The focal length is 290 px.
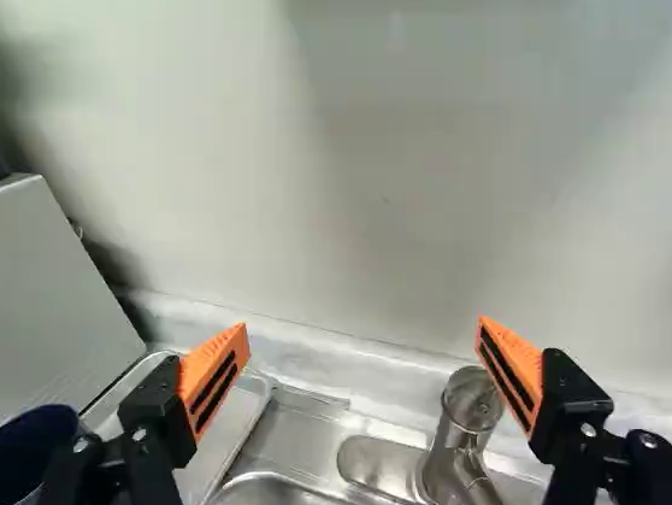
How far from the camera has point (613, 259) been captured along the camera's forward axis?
234 mm

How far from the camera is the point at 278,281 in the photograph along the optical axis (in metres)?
0.397

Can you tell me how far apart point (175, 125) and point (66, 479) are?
1.065 feet

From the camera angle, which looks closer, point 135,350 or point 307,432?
point 307,432

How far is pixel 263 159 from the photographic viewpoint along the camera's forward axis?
12.20 inches

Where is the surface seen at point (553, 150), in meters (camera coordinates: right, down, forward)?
(0.169, -0.080, 0.213)

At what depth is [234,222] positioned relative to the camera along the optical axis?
369 millimetres

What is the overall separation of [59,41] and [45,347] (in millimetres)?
344

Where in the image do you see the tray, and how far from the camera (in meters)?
(220,433), 0.393 meters

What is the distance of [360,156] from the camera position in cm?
27.0

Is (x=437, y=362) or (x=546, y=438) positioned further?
(x=437, y=362)

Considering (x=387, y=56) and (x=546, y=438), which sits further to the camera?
(x=387, y=56)

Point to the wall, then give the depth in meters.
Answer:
(384, 178), 0.273 meters

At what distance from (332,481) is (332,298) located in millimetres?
217

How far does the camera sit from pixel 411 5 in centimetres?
20.3

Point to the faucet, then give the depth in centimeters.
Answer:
(475, 403), 21.7 centimeters

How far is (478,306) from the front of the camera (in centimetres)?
30.7

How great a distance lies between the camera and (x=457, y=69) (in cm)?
21.1

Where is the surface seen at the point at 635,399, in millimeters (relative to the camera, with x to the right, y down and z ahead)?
(335, 165, 285)

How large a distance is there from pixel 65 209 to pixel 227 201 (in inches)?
12.55
